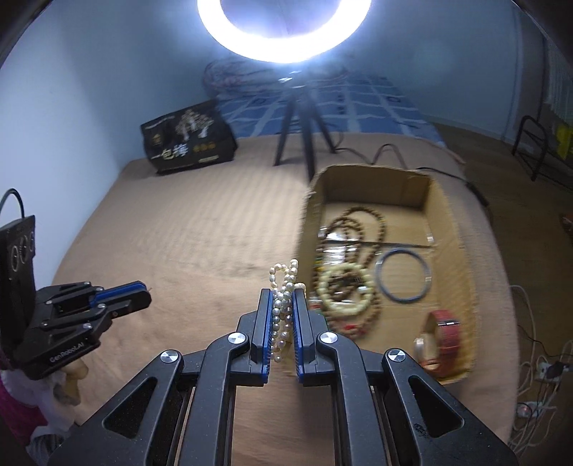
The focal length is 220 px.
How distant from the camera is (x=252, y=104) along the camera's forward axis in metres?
0.82

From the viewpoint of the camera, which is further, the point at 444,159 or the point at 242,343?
the point at 444,159

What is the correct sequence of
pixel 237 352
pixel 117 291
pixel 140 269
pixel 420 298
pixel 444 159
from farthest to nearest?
pixel 444 159 → pixel 140 269 → pixel 420 298 → pixel 117 291 → pixel 237 352

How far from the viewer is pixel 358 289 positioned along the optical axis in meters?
0.23

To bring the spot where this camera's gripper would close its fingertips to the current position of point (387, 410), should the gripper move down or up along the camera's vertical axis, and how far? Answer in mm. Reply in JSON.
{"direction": "down", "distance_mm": 21}

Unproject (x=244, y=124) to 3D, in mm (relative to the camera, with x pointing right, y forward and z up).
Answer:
(-125, 651, 373)

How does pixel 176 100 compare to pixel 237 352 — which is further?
pixel 176 100

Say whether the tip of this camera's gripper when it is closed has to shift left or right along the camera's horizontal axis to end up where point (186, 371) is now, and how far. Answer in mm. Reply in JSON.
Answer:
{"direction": "left", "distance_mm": 35}

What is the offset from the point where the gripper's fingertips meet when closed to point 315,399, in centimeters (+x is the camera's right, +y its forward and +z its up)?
(3.1, 4.1, -11.9)

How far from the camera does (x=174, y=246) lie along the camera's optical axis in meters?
0.34

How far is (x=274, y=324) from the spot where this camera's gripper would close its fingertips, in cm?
1.9

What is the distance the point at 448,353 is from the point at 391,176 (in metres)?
0.23

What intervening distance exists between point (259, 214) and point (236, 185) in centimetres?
10.6

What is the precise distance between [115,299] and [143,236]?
0.27 meters

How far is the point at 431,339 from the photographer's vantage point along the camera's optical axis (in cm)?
16.2

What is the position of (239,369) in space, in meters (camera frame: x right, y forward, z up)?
(-0.015, 0.066, -0.046)

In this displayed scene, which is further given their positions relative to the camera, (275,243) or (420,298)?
(275,243)

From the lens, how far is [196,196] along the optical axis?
0.41 metres

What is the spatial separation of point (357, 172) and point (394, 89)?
0.94 meters

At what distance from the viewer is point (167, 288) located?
0.28 meters

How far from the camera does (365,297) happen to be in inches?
8.58

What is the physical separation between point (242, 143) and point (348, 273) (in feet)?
1.45

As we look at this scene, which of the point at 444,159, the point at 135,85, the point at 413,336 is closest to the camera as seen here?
the point at 413,336

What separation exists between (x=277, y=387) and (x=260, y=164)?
1.318 feet

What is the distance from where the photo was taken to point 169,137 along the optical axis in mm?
442

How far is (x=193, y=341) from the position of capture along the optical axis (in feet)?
0.74

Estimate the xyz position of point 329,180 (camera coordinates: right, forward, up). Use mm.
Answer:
(67, 298, 82)
